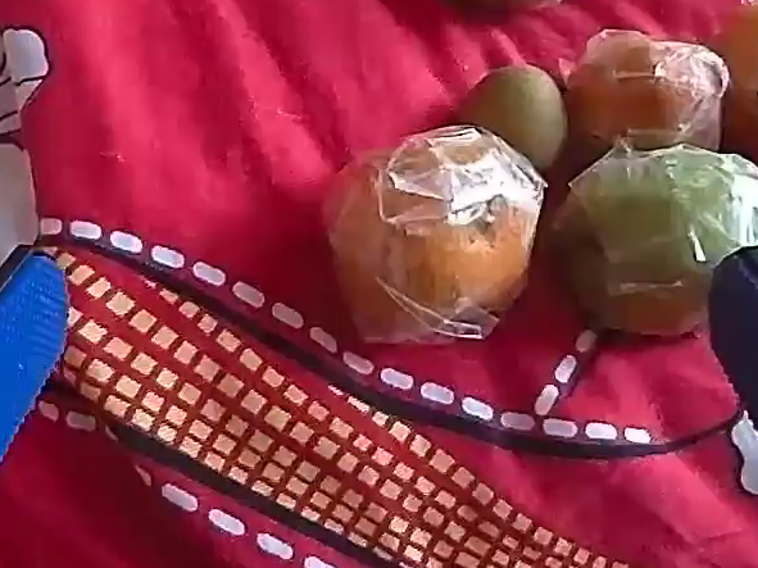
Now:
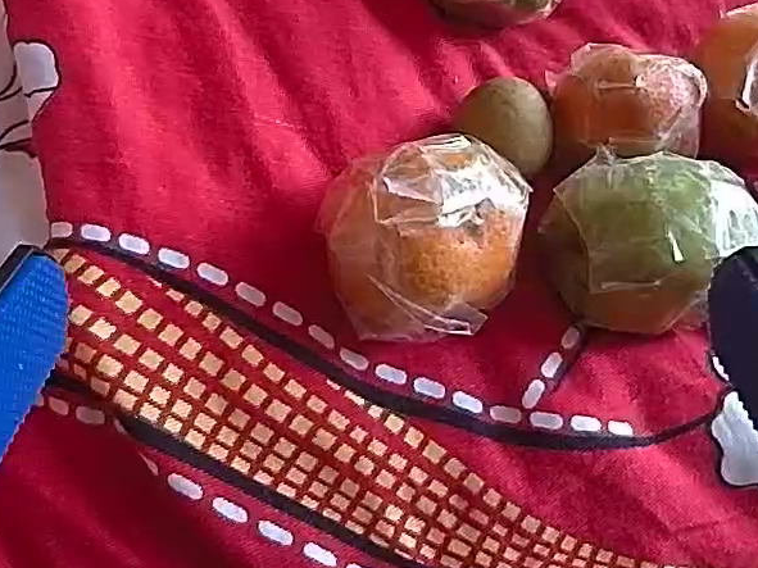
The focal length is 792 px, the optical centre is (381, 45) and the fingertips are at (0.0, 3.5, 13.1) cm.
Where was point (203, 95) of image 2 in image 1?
[202, 85]
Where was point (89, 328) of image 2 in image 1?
[78, 331]
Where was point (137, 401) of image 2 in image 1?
[130, 408]
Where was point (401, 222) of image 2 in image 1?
[408, 219]
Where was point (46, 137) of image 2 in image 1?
[37, 129]
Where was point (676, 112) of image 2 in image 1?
[697, 102]
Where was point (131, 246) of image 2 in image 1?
[123, 244]
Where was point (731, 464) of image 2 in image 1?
[752, 472]
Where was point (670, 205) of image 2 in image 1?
[692, 202]
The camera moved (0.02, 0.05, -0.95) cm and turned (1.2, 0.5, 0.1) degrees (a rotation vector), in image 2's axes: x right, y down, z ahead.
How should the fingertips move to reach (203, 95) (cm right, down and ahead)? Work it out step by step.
Same point in image 1: (202, 85)
Lens distortion: small
Without the rotation = (202, 85) rotated by (-1.2, -0.5, -0.1) degrees = (195, 102)
Disparity in x = 195 - 203 = -8 px, too small to triangulate
Depth ≈ 18.3 cm
Right of the camera = (x - centre x) · depth / focal length = (203 - 381) · 18.3 / 792 = -4.1 cm
Down from the camera = (y - centre y) · depth / focal length = (95 - 45) · 18.3 / 792 = 1.2 cm
From the fingertips = (right, down, depth) - fingertips = (-4.1, 1.2, 18.3) - (0.0, 3.5, 13.1) = (-4.1, -2.3, 5.2) cm
Would closing now pinch that exact spot? no
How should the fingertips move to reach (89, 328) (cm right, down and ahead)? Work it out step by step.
Same point in image 1: (78, 331)
Lens distortion: large, but it has little effect on this depth
Without the rotation = (78, 331) rotated by (-1.2, -0.5, -0.1) degrees = (68, 351)
Disparity in y = 351 - 328 = 23 px
Pixels from centre = 351 - 45 = 306 px
Depth = (focal length · move down - pixels from centre · move ahead) / disparity = (792 · 0.05 - 306 · (-0.95)) / 23 = (39.6 - (-290.7)) / 23 = 330.3 / 23 = 14.4 cm
Right of the camera ≈ -5.9 cm
Down from the camera ≈ 5.7 cm
From the fingertips = (right, down, depth) - fingertips = (-5.9, 5.7, 14.4) - (0.0, 3.5, 13.1) = (-5.9, 2.2, 1.3) cm
Would closing now pinch that exact spot? no
